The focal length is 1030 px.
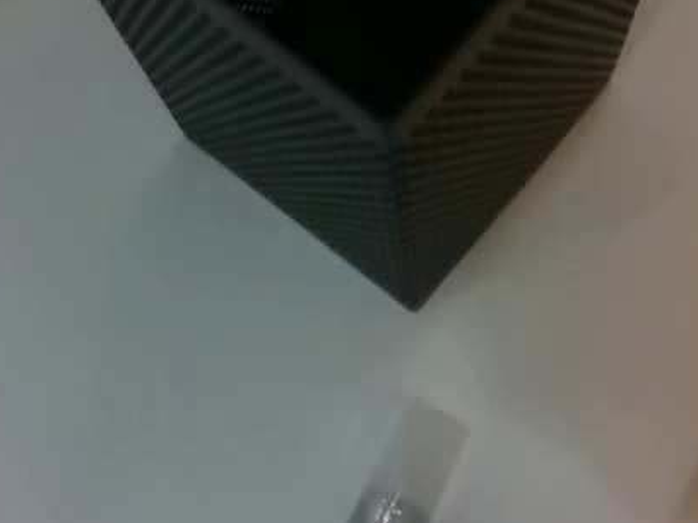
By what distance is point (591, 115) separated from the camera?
0.24 meters

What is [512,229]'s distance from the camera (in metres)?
0.23

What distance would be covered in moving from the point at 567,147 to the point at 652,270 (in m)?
0.03

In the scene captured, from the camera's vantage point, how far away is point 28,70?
0.25 meters

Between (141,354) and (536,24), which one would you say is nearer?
(536,24)

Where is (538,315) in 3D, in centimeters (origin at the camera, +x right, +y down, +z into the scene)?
(4.1, 1.2, 22.6)

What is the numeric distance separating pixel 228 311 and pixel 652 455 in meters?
0.10

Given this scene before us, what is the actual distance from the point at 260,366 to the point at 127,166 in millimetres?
58

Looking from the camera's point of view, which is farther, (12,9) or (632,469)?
(12,9)

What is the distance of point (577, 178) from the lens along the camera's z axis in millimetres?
233

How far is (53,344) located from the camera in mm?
234

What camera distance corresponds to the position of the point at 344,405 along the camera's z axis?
225mm

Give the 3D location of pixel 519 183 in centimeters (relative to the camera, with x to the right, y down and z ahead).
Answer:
(3.7, -1.7, 22.7)

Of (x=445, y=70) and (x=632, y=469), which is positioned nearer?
(x=445, y=70)

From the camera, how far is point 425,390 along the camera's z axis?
22.4 cm

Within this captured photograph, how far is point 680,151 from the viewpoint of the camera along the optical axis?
0.23 meters

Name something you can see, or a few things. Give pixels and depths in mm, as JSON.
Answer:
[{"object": "pen holder", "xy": [394, 88], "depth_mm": 239}]
